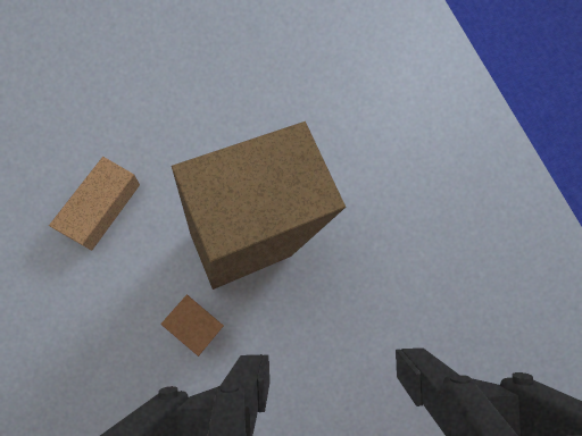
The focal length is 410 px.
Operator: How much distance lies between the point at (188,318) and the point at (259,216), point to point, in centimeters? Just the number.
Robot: 16.1
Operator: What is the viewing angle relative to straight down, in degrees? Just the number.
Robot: 17
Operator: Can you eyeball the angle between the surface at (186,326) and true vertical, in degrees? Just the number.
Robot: 90
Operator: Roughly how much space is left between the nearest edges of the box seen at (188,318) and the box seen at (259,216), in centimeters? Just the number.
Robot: 2.2
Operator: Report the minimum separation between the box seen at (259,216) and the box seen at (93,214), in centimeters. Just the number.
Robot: 7.9
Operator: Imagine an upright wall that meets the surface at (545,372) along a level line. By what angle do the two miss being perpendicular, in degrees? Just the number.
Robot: 0
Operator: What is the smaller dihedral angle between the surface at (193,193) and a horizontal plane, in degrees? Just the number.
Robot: 0
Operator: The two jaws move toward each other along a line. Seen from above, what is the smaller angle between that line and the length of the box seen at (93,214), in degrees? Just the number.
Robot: 59
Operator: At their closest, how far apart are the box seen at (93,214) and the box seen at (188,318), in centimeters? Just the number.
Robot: 11.5
